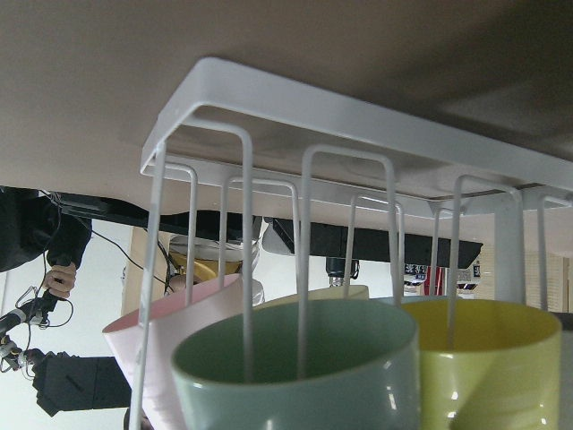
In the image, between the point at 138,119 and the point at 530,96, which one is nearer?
the point at 530,96

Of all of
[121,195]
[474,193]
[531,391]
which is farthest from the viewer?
[121,195]

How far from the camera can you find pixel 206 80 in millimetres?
123

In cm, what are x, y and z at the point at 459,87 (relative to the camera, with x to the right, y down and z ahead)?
(5.4, -4.1, 13.0)

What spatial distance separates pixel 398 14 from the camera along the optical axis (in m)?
0.09

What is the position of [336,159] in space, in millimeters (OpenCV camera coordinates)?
(27, -32, 230)

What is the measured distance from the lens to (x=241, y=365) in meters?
0.17

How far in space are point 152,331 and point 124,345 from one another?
0.02 m

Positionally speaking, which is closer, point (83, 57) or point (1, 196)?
point (83, 57)

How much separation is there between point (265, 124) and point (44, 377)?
3.438 feet

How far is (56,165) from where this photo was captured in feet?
1.00

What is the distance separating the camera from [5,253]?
1.27m

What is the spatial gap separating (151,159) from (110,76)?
0.229 ft

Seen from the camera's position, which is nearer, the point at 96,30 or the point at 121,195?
the point at 96,30

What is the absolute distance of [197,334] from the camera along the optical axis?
15.7cm

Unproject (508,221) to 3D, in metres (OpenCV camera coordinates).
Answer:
(0.146, 0.003, 0.274)

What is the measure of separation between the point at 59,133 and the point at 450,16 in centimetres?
20.0

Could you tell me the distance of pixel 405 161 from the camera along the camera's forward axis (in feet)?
0.72

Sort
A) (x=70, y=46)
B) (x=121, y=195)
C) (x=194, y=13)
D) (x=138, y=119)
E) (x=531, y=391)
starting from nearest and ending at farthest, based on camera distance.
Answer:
(x=194, y=13) < (x=70, y=46) < (x=531, y=391) < (x=138, y=119) < (x=121, y=195)

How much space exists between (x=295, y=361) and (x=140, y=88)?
0.406 ft

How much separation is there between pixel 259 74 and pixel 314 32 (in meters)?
0.03

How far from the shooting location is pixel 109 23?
10.7 cm

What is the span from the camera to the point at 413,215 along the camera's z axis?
0.33m
